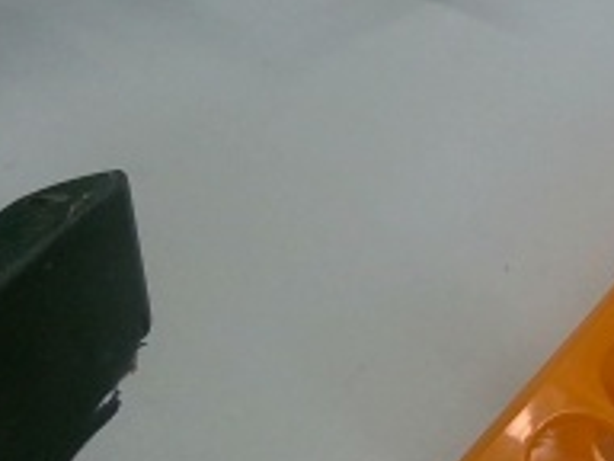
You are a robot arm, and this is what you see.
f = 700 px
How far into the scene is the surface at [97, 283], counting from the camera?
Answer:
I'd say 3.1 inches.
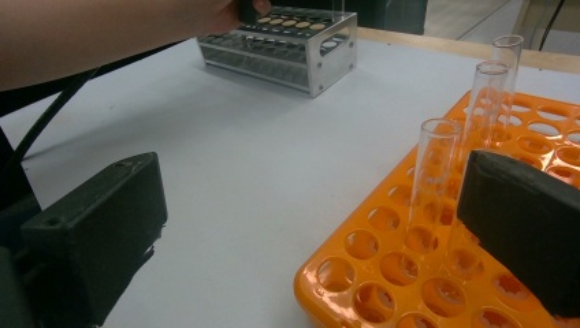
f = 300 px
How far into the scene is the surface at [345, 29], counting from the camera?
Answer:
I'd say 14.8 inches.
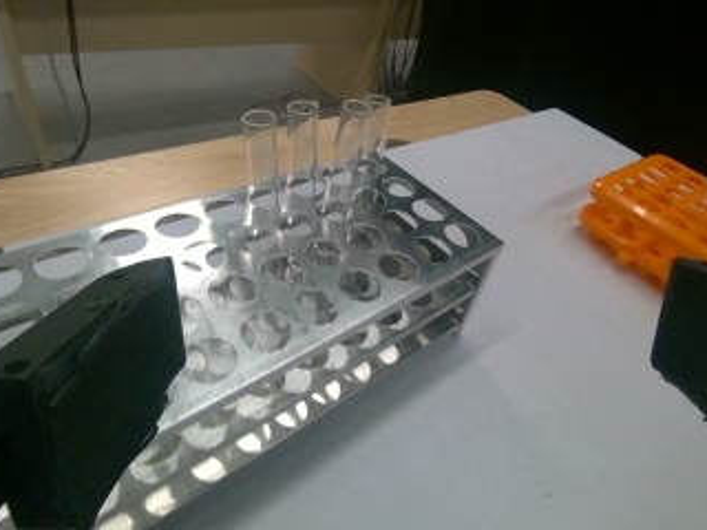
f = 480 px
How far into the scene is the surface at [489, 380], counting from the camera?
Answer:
I'd say 10.7 inches.
